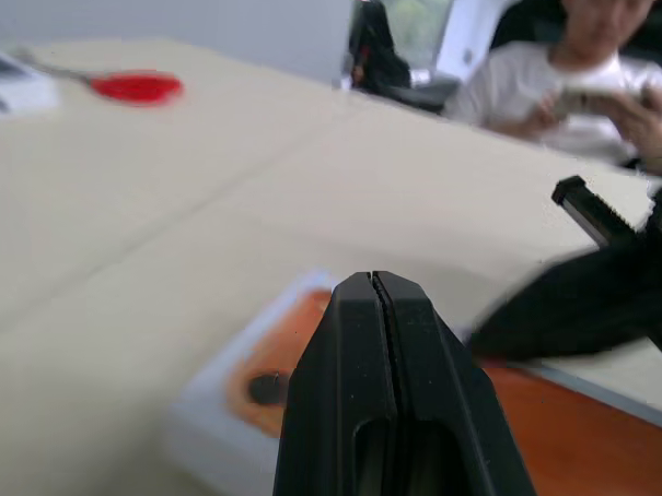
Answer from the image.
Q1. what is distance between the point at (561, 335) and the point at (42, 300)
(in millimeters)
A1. 216

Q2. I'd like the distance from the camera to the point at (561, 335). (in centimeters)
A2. 13.2

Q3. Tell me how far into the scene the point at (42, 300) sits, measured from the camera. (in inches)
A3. 7.8

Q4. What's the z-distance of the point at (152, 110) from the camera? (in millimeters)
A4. 426

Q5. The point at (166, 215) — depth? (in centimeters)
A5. 27.3

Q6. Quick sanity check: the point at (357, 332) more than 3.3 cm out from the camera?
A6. yep

